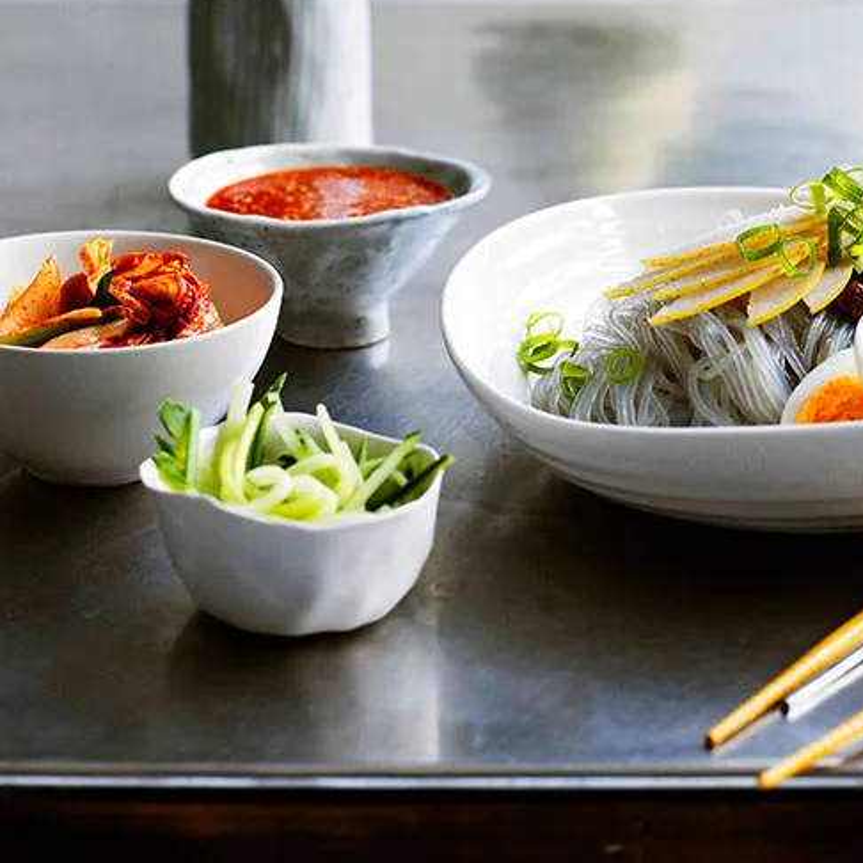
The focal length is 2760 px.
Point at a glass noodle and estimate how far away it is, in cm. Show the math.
Pixel: (691, 366)
Edge pixels: (535, 384), (851, 341)
Span in pixels = sqrt((851 - 535)**2 + (384 - 341)**2) = 319 px
Actual span ~ 11.9 cm
Distance = focal length * actual span / span in pixels = 2760 * 11.9 / 319 = 103.0 cm
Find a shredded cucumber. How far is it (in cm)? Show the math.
Pixel: (286, 460)
Edge pixels: (155, 439), (428, 482)
Span in pixels = sqrt((428 - 155)**2 + (482 - 439)**2) = 276 px
Actual span ~ 9.2 cm
Distance = focal length * actual span / span in pixels = 2760 * 9.2 / 276 = 92.0 cm
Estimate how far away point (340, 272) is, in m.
1.141
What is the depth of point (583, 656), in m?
0.915
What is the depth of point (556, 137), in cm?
155.5
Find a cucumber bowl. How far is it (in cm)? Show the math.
Pixel: (300, 547)
Edge pixels: (162, 537), (435, 526)
Span in pixels = sqrt((435 - 162)**2 + (537 - 526)**2) = 273 px
Actual span ~ 8.9 cm
Distance = focal length * actual span / span in pixels = 2760 * 8.9 / 273 = 90.0 cm
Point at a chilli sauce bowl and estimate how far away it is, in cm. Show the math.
Pixel: (338, 247)
Edge pixels: (171, 197), (434, 247)
Span in pixels = sqrt((434 - 171)**2 + (247 - 197)**2) = 268 px
Actual span ~ 11.2 cm
Distance = focal length * actual span / span in pixels = 2760 * 11.2 / 268 = 115.3 cm
